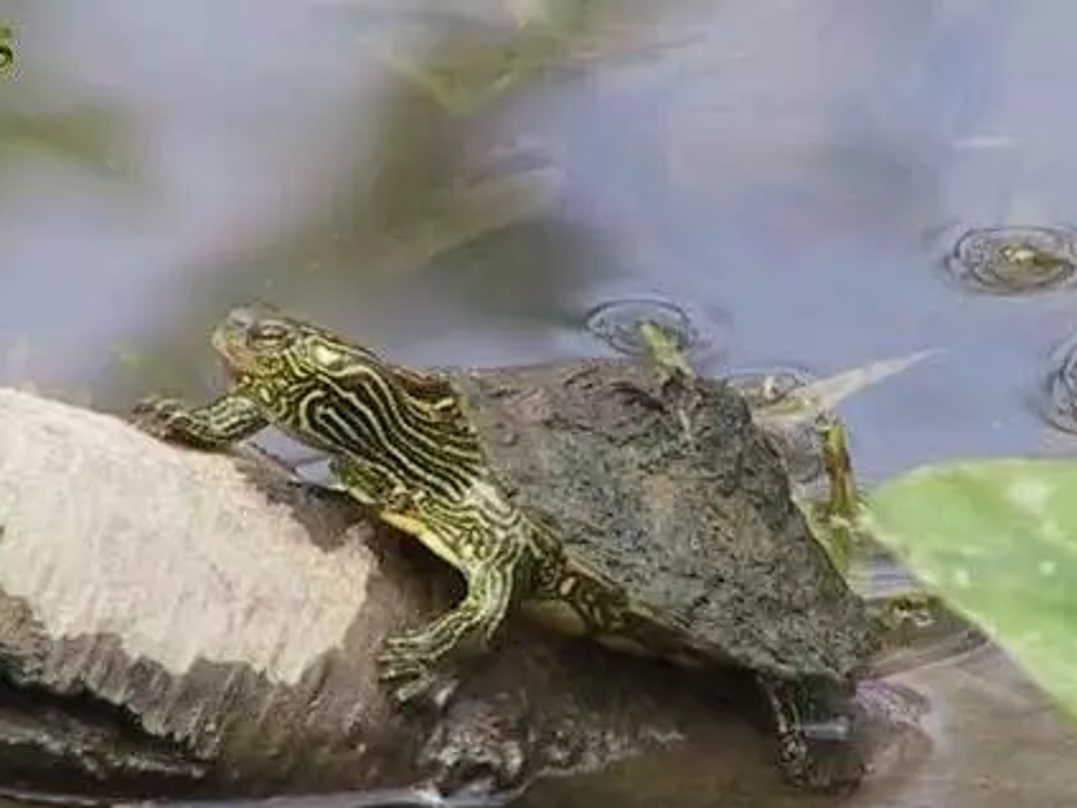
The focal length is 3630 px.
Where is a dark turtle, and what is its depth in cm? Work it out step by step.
Position in the image: (570, 511)
Endpoints: (214, 344), (875, 644)
Size in the image = √((875 − 214)² + (644 − 344)²) = 726 px
Physical size ≈ 18.1 cm
Distance from the camera = focal length × physical size / size in the image = 3630 × 18.1 / 726 = 90.5 cm
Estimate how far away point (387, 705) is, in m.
0.890
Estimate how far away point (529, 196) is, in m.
1.177
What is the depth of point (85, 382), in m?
1.076
